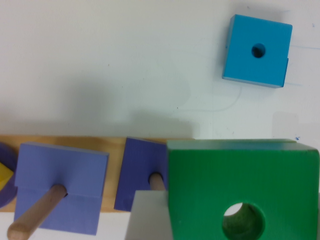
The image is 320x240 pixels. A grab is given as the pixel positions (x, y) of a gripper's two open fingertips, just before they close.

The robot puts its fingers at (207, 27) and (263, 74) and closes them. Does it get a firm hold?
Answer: No

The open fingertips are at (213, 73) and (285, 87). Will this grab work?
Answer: Yes

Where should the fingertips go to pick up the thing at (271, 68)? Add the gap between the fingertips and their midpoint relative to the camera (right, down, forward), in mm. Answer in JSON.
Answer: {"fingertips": [[216, 48], [290, 60]], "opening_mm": 90, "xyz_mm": [111, -78, 369]}

